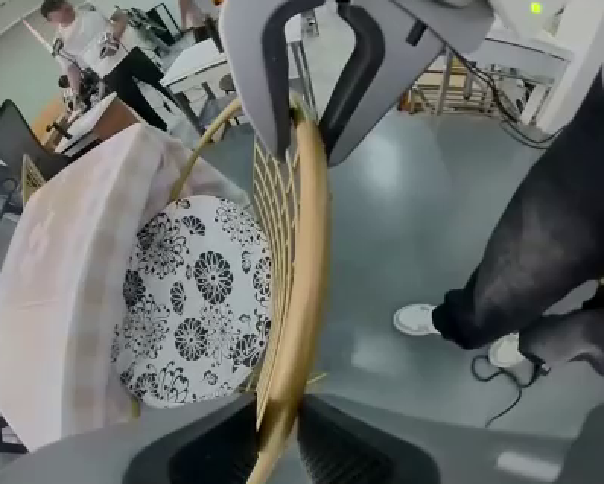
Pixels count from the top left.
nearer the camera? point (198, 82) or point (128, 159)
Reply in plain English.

For point (198, 82) versus point (128, 159), closer to the camera is point (128, 159).

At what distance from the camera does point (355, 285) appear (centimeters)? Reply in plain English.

Relative to the camera, point (355, 285) sits at a depth of 85 centimetres.

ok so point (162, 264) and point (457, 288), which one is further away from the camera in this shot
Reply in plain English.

For point (162, 264) versus point (457, 288), the deeper object is point (457, 288).

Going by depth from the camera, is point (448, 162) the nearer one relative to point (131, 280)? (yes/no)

no

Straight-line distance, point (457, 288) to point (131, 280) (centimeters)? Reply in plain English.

The estimated distance from point (131, 280) to point (457, 288) is 101 centimetres.

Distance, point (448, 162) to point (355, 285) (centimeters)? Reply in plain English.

The distance of point (448, 162) from point (355, 285) is about 78 centimetres.

